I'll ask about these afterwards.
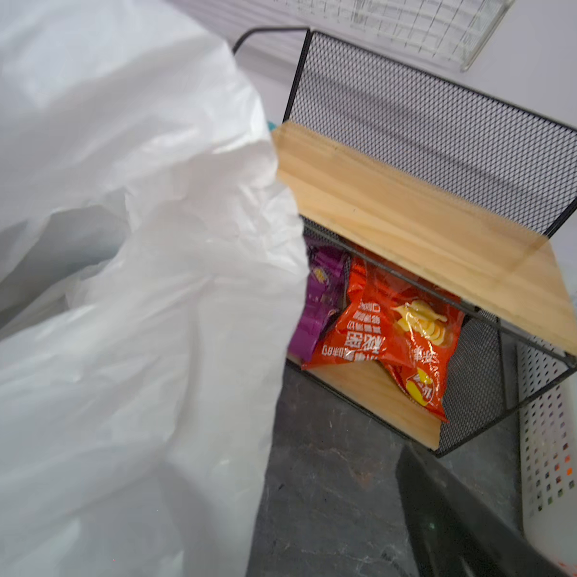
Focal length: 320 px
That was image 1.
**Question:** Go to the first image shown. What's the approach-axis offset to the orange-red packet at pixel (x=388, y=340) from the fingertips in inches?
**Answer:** Around 7 in forward.

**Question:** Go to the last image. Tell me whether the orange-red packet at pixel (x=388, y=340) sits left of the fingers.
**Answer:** nope

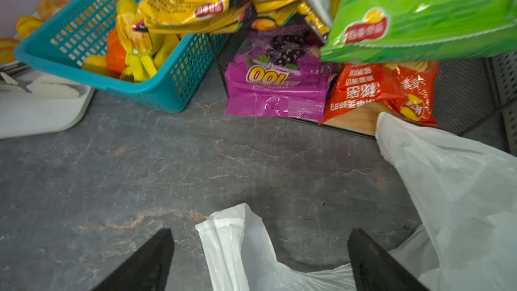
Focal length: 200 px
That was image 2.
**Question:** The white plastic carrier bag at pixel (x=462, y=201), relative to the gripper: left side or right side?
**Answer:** Right, I think.

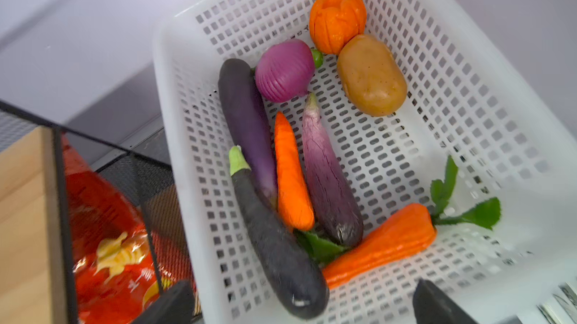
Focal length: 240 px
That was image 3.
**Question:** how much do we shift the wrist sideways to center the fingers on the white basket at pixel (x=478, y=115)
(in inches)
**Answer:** 6 in right, approximately.

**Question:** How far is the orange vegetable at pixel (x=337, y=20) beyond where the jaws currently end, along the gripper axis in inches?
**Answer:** Still 9 in.

